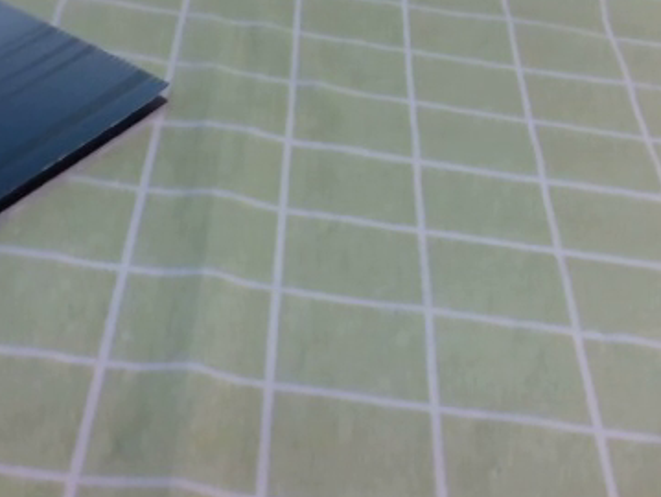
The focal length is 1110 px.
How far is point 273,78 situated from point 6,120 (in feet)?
0.364

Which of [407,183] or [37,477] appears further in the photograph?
[407,183]

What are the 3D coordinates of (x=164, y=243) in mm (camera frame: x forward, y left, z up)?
(354, 53, 1)

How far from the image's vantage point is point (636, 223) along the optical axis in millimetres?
415

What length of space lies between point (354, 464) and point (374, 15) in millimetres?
257

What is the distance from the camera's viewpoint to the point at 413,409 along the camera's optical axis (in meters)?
0.321

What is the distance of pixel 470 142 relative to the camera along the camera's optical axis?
43.5 centimetres

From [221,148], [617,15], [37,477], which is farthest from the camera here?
[617,15]

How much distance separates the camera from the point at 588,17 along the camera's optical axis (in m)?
0.535

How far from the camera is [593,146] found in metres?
0.450

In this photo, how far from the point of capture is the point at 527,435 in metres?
0.323

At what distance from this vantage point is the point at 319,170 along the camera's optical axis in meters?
0.401

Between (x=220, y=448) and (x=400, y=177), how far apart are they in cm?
14.7

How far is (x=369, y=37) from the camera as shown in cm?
48.3

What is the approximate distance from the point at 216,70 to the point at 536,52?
15.2 centimetres

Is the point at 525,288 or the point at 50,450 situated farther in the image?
the point at 525,288

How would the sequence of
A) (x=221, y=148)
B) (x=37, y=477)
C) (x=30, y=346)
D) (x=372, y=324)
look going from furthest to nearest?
(x=221, y=148) > (x=372, y=324) > (x=30, y=346) > (x=37, y=477)

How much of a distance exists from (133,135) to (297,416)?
136 millimetres

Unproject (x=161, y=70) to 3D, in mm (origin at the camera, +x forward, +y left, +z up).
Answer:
(430, 66, 69)

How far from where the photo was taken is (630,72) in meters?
0.502

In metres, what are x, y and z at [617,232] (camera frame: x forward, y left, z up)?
(0.409, -0.104, 0.006)

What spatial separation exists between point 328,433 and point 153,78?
0.174 m

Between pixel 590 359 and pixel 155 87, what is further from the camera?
pixel 155 87
